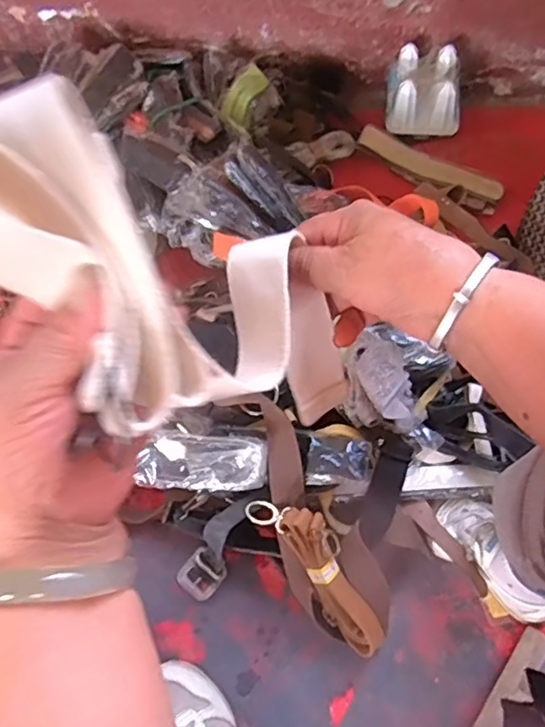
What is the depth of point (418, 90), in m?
0.925
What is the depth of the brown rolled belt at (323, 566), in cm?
67.5
